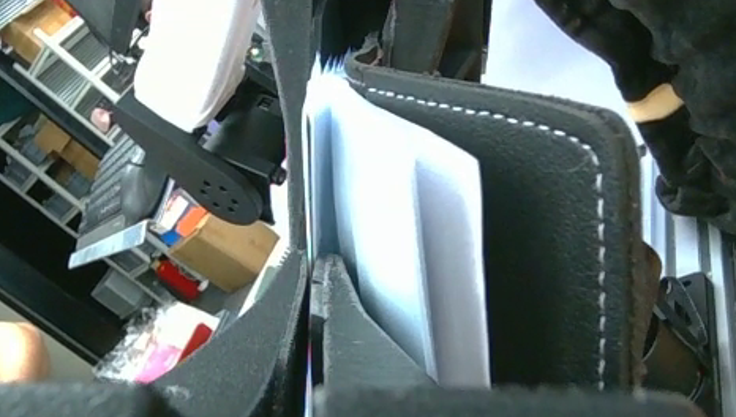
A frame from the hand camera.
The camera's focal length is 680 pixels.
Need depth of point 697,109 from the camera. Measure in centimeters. About 50.9 centimeters from the camera.
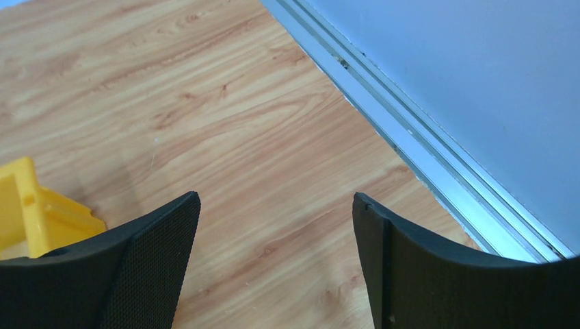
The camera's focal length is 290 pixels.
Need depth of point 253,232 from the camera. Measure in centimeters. About 24.5 centimeters from the camera.
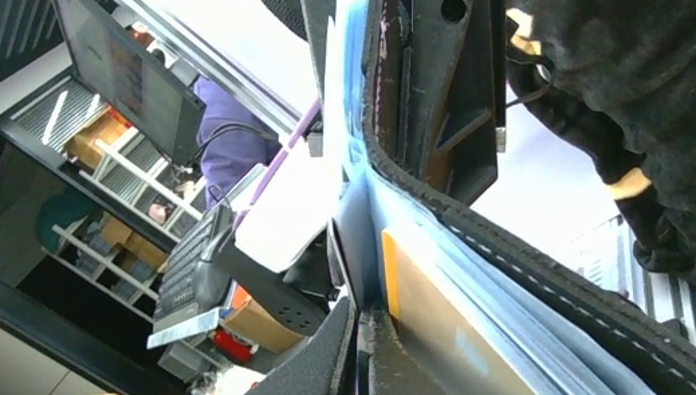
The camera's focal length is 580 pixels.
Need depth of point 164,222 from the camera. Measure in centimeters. About 451.6 centimeters from the camera.
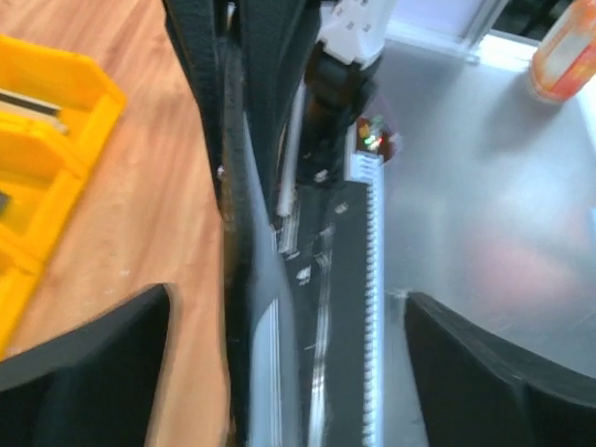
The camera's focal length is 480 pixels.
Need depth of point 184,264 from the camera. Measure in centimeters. About 52.6 centimeters from the camera.
